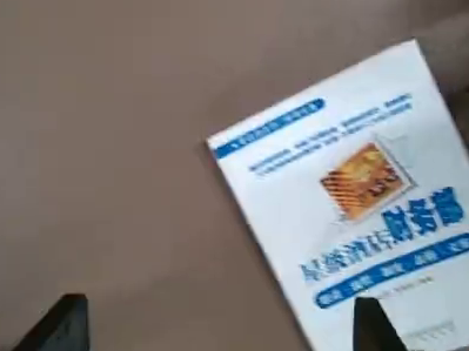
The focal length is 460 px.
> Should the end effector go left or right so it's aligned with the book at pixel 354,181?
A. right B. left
A
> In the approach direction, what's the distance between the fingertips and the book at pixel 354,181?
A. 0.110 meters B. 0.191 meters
B
